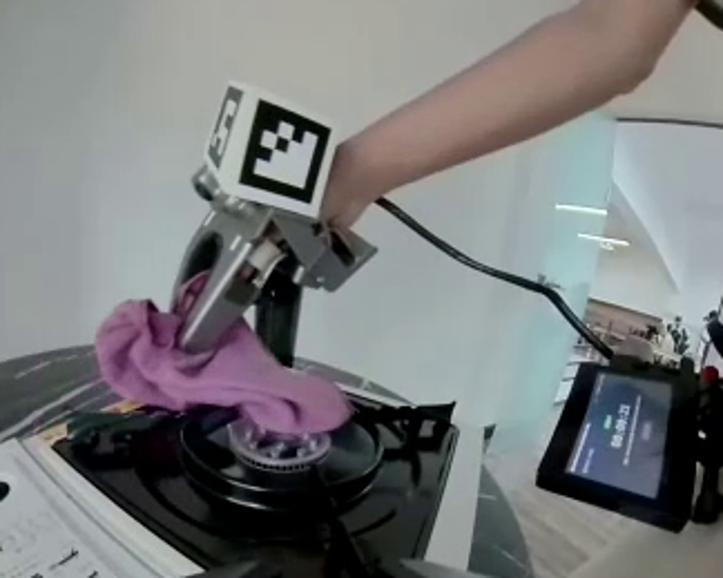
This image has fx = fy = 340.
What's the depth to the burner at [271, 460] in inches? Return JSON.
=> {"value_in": 7}
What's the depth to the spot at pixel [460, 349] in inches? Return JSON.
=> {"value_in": 63}
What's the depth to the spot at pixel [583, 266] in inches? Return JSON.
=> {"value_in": 86}
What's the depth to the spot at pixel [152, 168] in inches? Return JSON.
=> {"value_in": 31}
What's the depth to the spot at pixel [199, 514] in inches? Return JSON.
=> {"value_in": 5}
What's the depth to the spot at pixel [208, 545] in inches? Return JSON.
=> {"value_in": 4}
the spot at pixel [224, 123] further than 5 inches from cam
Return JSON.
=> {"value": true}
